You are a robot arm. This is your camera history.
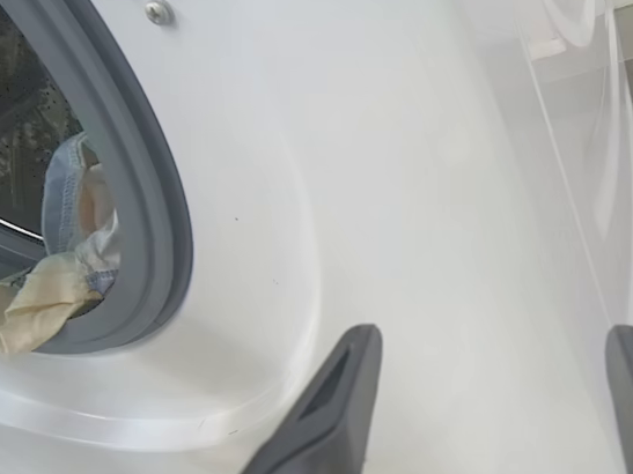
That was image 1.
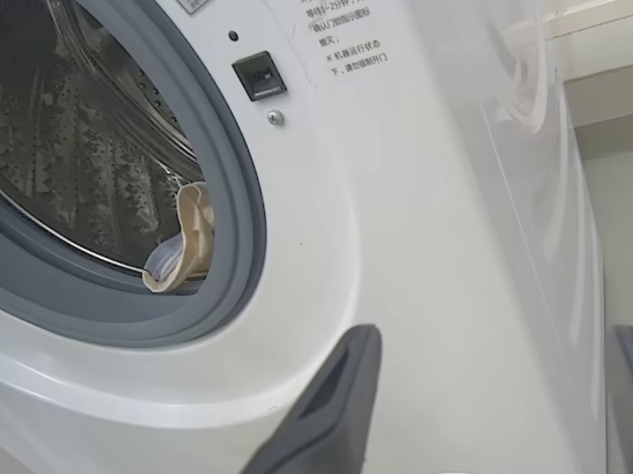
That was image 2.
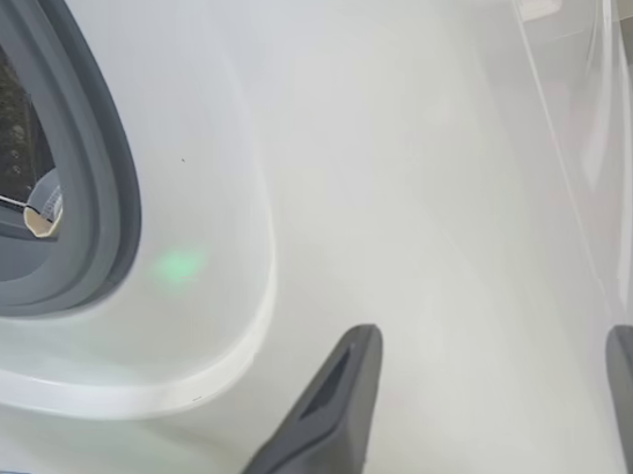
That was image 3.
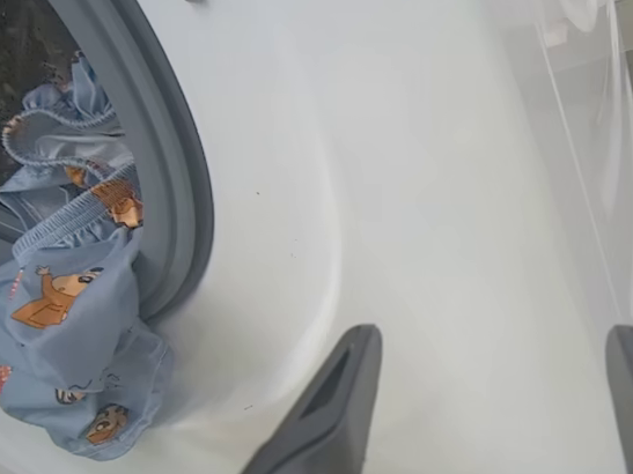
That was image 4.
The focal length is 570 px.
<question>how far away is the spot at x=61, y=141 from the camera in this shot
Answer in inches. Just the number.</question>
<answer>14.2</answer>
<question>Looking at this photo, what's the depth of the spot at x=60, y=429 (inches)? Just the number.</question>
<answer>14.7</answer>
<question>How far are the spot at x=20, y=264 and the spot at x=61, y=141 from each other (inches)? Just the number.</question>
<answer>2.8</answer>
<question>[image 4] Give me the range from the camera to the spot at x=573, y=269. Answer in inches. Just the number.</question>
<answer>7.2</answer>
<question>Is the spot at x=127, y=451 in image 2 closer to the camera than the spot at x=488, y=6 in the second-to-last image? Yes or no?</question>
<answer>no</answer>
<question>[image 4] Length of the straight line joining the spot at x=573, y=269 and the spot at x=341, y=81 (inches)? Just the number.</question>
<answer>3.9</answer>
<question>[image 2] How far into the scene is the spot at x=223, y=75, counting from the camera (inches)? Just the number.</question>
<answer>11.7</answer>
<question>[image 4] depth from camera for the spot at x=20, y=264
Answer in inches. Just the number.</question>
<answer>14.1</answer>
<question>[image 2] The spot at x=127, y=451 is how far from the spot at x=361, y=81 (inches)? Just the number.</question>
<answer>16.9</answer>
